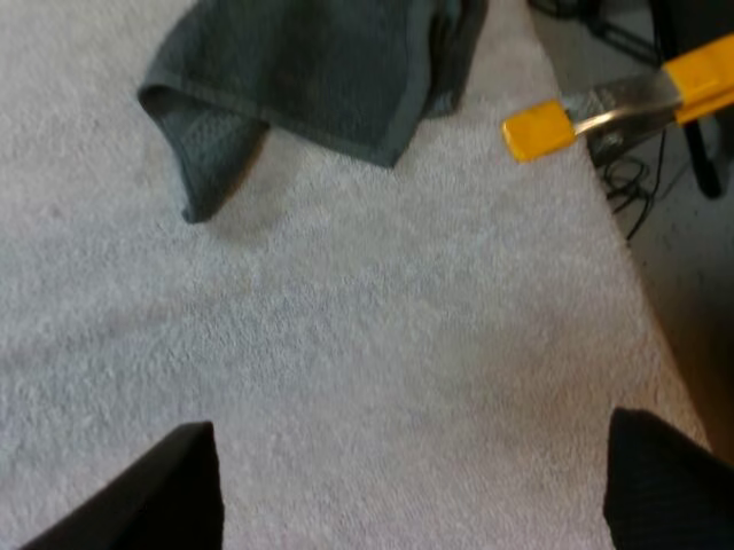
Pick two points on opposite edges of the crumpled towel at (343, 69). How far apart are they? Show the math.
Real size ≈ 19.2 cm
Edge pixels: (156, 124), (477, 31)
Size in pixels = √((477 - 156)² + (124 - 31)²) = 334 px
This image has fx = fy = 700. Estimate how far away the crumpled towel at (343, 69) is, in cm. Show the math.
Depth = focal length · real size / size in pixels = 700 · 19.2 / 334 = 40.2 cm
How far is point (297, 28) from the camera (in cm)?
39.8
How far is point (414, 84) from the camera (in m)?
0.39
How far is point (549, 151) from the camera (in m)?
0.38
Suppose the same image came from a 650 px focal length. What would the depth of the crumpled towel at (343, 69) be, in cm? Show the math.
Depth = focal length · real size / size in pixels = 650 · 19.2 / 334 = 37.4 cm
